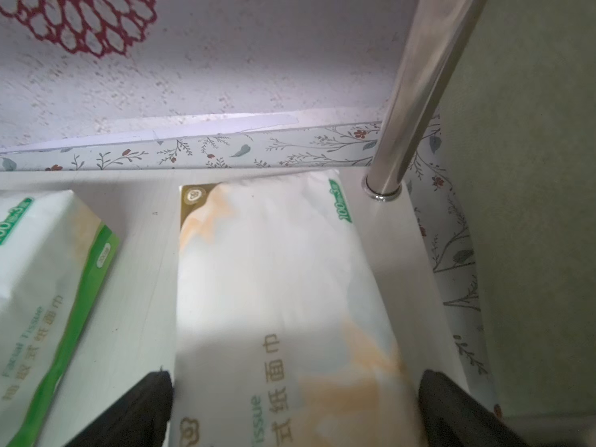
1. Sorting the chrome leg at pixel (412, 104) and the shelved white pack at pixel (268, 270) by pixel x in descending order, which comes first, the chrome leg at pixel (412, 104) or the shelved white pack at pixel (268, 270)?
The chrome leg.
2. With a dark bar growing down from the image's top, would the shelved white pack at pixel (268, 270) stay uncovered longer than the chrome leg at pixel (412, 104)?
Yes.
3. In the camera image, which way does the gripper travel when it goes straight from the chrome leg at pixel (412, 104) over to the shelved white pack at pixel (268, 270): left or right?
Left.
